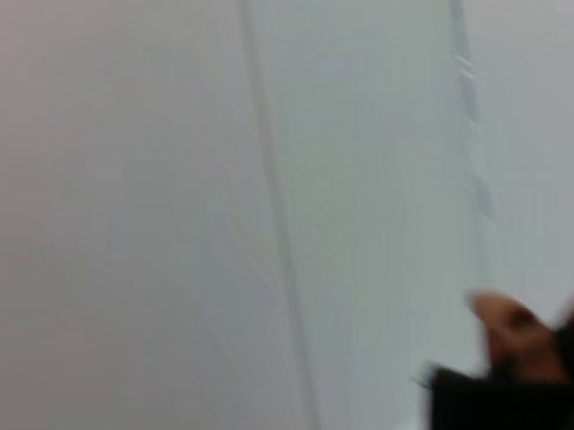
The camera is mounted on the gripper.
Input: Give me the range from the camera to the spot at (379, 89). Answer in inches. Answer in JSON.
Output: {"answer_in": 30.2}
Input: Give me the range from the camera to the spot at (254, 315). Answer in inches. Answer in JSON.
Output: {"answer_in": 22.8}
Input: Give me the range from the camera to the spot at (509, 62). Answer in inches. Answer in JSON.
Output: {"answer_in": 35.2}
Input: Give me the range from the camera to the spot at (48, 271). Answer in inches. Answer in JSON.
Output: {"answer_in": 17.1}
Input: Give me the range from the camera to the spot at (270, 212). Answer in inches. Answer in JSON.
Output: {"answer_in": 23.8}
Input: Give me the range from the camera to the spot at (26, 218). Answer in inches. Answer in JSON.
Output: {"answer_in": 16.7}
